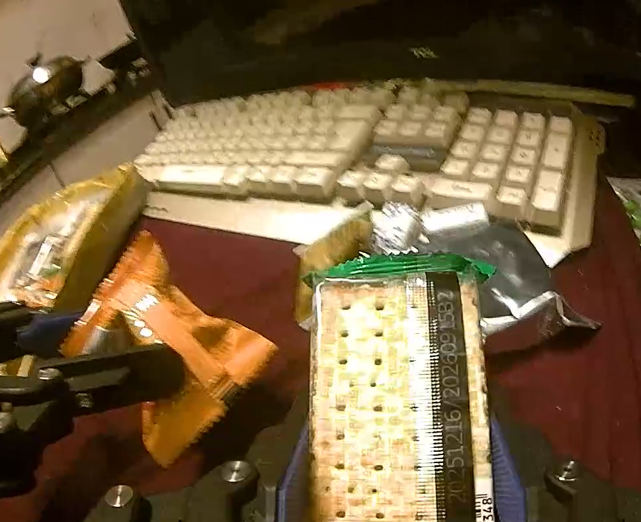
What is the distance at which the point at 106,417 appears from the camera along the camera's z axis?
197 mm

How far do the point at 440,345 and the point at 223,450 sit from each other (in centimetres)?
11.6

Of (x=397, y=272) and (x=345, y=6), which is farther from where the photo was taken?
(x=345, y=6)

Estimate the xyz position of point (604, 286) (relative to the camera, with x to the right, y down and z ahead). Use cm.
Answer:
(13.4, 1.1, 15.9)

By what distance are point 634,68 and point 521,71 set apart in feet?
0.295

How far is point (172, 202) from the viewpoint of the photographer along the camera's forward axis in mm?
366

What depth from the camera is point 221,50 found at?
1.291ft

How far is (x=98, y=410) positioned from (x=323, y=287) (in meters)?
0.081

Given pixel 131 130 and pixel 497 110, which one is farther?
pixel 131 130

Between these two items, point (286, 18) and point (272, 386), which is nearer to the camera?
point (272, 386)

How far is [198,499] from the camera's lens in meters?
0.069

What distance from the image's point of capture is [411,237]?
20.7 cm

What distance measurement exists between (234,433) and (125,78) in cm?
141.5

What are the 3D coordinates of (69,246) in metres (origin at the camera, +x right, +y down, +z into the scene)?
(-0.240, -0.017, 0.332)

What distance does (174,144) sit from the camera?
415 millimetres

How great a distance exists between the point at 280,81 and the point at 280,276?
0.789ft

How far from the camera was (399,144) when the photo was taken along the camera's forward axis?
0.272m

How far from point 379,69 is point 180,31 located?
24.8 centimetres

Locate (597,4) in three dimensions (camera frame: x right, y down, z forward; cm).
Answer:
(17.7, -18.4, 19.0)

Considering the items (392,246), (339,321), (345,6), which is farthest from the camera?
(345,6)

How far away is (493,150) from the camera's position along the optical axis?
0.750 feet

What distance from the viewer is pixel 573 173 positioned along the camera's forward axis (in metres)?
0.208

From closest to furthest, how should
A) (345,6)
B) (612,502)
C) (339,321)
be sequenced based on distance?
(612,502) → (339,321) → (345,6)
